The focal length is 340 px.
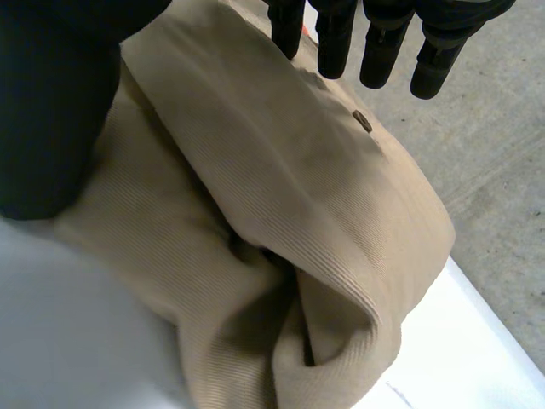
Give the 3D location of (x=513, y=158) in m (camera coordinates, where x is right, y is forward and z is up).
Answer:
(0.433, 0.591, 0.076)

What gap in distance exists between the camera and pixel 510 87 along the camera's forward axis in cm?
61.7

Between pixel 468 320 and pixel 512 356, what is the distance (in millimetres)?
120

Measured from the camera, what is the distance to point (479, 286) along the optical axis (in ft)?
1.911

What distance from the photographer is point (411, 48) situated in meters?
0.764

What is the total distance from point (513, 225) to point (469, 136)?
18.5 centimetres

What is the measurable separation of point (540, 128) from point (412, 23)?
376 millimetres

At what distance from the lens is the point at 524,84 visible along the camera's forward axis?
0.603 metres

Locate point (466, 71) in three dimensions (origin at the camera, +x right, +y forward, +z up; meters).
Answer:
(0.399, 0.674, 0.265)

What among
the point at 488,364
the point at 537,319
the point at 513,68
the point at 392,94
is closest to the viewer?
the point at 488,364

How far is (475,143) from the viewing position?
636 millimetres

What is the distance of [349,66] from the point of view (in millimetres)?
865

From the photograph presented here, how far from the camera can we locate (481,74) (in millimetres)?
655

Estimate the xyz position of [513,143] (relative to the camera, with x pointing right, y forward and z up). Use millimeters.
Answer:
(438, 595, 104)

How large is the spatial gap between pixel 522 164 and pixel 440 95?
0.215 metres

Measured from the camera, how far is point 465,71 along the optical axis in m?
0.675

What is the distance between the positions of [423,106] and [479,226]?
0.913ft

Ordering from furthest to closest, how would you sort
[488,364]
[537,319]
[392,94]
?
1. [392,94]
2. [537,319]
3. [488,364]

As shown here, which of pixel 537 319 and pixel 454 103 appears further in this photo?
pixel 454 103

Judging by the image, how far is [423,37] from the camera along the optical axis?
748mm

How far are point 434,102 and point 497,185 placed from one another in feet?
0.712

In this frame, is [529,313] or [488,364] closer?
[488,364]
